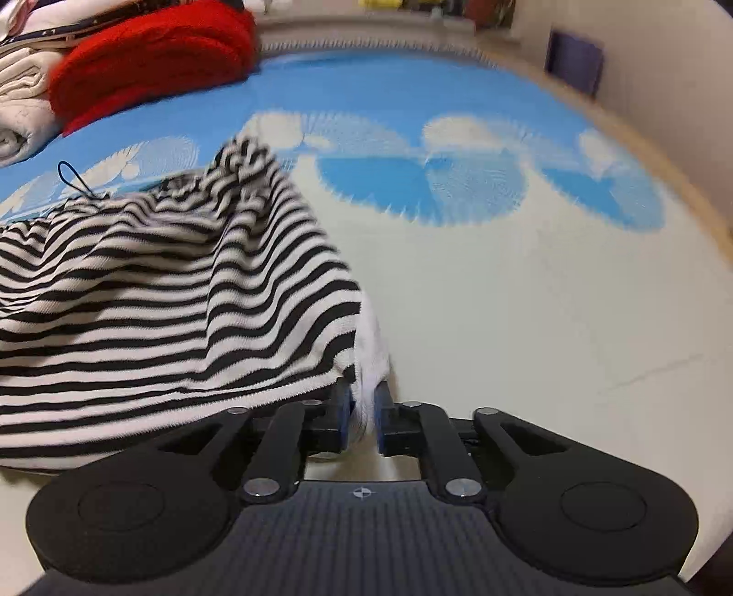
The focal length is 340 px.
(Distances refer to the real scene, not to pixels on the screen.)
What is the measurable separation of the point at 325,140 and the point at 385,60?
61.5 cm

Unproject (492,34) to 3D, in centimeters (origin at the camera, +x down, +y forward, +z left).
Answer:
(-109.5, 97.4, -50.2)

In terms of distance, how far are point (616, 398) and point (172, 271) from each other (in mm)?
343

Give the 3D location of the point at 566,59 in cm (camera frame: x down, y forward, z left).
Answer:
(-89.2, 82.3, -71.4)

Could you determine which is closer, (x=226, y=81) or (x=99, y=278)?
(x=99, y=278)

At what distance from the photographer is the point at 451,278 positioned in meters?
0.255

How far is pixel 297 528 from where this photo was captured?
0.046 metres

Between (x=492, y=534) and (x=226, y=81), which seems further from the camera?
(x=226, y=81)

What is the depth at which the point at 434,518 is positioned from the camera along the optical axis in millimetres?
49

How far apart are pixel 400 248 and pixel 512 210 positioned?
14.3cm

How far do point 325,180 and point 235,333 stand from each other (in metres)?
0.219

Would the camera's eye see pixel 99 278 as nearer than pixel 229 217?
Yes

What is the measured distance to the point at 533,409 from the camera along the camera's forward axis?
7.46 inches

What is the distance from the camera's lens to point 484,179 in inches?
14.17

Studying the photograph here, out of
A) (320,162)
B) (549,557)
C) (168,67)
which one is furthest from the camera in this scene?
(168,67)

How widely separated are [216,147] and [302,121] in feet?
0.444

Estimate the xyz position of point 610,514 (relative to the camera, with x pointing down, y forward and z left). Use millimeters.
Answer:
(36, 41, -43)

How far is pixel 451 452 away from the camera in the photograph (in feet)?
0.227

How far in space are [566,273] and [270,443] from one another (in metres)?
0.286

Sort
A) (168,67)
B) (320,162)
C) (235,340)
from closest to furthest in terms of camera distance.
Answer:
(235,340) → (320,162) → (168,67)

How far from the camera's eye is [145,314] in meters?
0.198

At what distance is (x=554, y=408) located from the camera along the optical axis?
0.189 m

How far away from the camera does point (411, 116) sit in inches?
19.05
